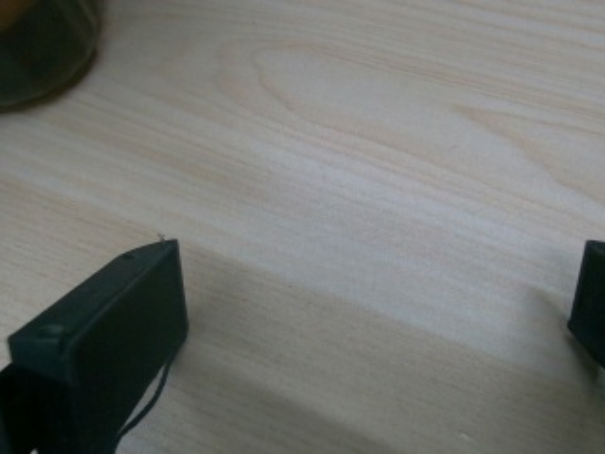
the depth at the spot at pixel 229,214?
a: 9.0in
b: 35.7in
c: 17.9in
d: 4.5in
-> d
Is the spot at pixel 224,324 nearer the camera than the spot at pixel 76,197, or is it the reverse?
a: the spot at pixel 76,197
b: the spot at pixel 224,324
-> b
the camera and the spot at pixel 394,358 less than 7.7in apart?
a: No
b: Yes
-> b
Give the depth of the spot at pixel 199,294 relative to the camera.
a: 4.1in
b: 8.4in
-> a
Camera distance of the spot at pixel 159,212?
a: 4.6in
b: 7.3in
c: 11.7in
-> a
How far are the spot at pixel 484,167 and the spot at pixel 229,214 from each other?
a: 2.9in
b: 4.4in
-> a
